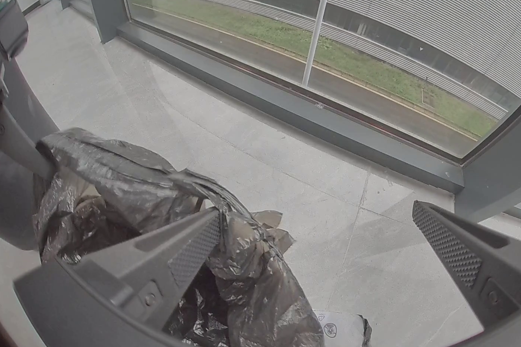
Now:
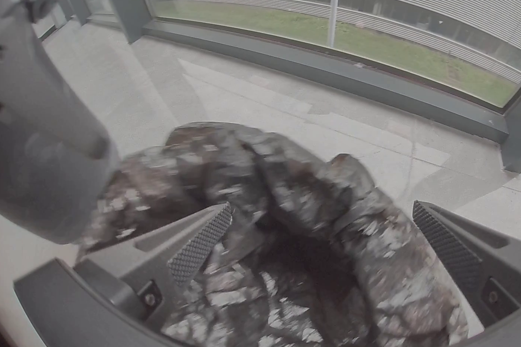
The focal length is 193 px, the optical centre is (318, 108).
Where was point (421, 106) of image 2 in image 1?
[377, 154]
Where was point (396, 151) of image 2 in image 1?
[344, 199]
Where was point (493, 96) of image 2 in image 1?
[454, 146]
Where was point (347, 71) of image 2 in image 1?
[306, 111]
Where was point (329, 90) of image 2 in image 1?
[287, 128]
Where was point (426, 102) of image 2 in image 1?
[382, 151]
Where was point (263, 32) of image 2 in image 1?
[231, 57]
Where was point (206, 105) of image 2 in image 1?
[163, 130]
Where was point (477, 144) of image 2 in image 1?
[430, 195]
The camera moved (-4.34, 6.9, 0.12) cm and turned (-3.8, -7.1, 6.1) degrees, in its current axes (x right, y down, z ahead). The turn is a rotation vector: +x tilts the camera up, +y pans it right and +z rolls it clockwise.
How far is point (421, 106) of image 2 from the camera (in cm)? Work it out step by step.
In image 1: (377, 154)
Lens distortion: too large to triangulate
Depth ≈ 43.3 cm
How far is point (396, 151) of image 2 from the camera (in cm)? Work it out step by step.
In image 1: (344, 199)
Lens distortion: too large to triangulate
Depth ≈ 38.8 cm
